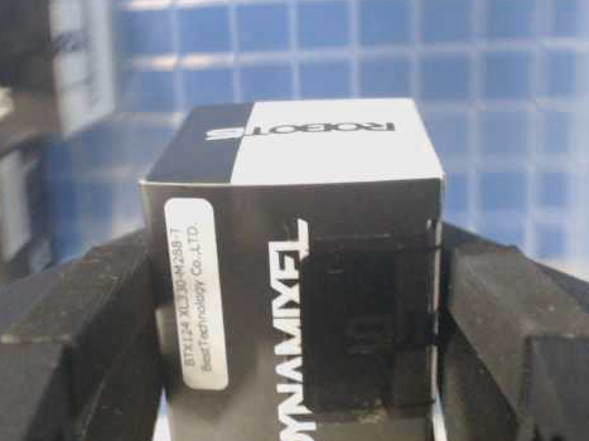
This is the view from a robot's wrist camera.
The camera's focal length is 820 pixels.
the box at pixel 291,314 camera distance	0.130 metres
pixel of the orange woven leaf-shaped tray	Orange woven leaf-shaped tray not visible
